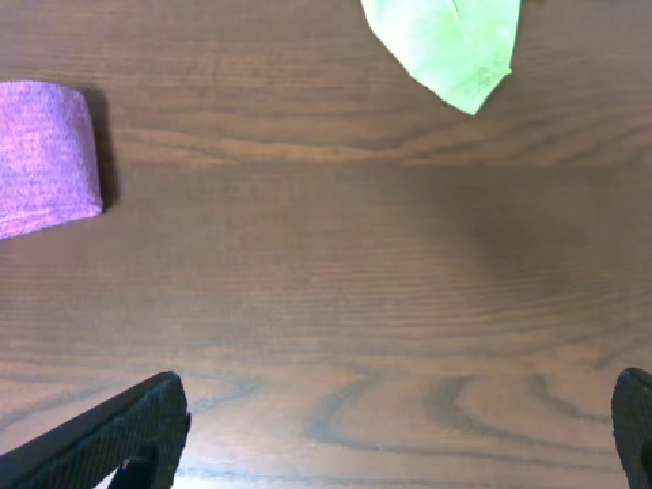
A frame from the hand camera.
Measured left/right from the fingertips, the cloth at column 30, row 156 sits 10.7 inches left.
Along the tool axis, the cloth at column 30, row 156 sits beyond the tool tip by 9.8 inches.
